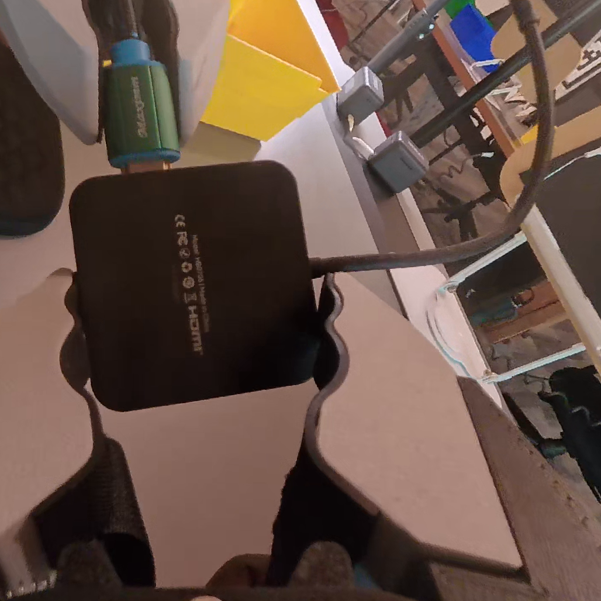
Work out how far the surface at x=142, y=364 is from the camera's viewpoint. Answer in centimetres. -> Roughly 11.3 centimetres from the viewpoint.
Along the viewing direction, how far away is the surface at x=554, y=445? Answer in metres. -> It's 2.101 metres away.
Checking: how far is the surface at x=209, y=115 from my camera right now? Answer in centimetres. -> Roughly 48.0 centimetres.
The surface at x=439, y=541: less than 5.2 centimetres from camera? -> no
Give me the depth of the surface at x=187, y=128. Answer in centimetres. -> Close to 13.4 centimetres.
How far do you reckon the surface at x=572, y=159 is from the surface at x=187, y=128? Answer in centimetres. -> Around 58.2 centimetres.
